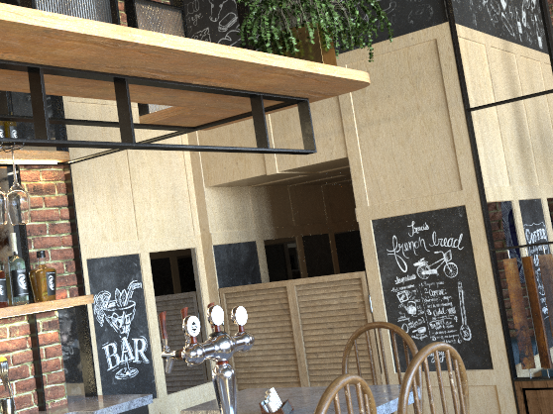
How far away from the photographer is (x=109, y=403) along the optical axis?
3.93 m

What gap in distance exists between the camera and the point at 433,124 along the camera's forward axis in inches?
170

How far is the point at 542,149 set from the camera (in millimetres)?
5106

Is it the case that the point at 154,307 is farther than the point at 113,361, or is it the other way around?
the point at 154,307

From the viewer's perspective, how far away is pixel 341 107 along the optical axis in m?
4.58

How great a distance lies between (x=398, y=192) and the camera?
4.42 metres

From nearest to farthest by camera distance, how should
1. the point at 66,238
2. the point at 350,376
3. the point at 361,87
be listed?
the point at 350,376 → the point at 361,87 → the point at 66,238

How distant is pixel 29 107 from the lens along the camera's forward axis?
418 centimetres

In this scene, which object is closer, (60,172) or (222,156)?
(60,172)

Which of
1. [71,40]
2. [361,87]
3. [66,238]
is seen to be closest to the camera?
[71,40]

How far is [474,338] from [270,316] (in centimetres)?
116

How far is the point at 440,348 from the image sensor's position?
2.81m

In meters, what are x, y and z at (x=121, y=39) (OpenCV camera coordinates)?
(-0.41, -0.44, 2.24)

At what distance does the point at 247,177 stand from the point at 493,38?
1512 millimetres

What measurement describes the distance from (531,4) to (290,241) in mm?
2089

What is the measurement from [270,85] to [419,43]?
4.70 ft

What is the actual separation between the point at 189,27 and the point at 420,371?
8.33 feet

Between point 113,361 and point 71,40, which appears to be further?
point 113,361

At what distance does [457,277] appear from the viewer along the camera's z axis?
427 centimetres

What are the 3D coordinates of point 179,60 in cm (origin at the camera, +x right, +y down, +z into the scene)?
(-29, -43, 256)

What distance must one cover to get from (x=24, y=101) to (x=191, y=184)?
1.27 meters

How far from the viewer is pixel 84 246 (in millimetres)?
4343

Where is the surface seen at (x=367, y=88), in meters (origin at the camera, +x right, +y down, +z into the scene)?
(0.46, -0.61, 4.50)
